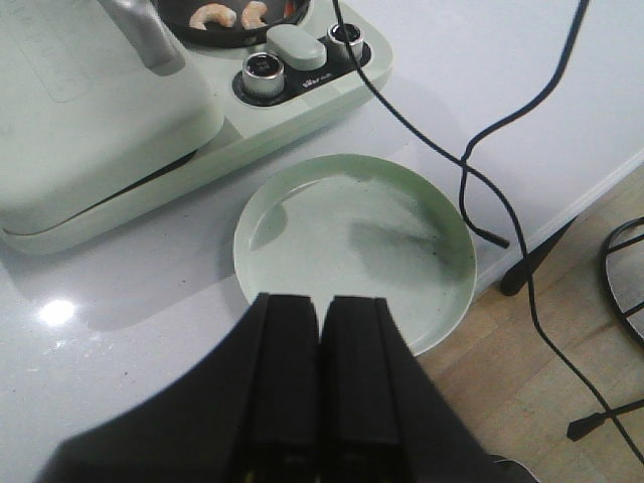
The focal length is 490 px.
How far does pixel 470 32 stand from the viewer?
1.870 ft

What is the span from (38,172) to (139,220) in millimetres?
106

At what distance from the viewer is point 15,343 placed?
1.112 feet

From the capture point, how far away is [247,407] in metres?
0.072

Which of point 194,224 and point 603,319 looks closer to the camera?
point 194,224

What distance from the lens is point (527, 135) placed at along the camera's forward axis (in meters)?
0.487

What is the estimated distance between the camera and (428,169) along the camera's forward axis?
1.491 feet

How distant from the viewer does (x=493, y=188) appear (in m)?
0.443

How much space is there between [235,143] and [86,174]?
0.110 metres

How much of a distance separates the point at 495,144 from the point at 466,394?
827 millimetres

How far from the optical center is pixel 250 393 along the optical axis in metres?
0.076

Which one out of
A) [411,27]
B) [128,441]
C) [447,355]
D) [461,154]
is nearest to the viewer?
[128,441]

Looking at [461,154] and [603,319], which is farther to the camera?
[603,319]

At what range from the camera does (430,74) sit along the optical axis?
52.4 centimetres

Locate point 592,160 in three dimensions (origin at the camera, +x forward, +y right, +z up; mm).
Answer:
(476, 257, 56)

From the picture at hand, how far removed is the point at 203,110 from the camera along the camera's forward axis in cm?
33.4

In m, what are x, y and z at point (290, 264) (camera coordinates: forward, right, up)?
(0.382, -0.025, -0.035)

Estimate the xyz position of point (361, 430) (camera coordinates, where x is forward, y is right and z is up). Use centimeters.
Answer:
(7.1, 0.6, -3.0)

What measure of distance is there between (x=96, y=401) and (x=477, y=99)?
0.432 metres

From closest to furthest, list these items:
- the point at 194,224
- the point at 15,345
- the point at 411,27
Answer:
the point at 15,345, the point at 194,224, the point at 411,27

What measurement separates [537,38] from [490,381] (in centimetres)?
83.8

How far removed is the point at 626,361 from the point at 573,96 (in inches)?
37.56

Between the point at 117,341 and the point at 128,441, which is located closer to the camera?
the point at 128,441
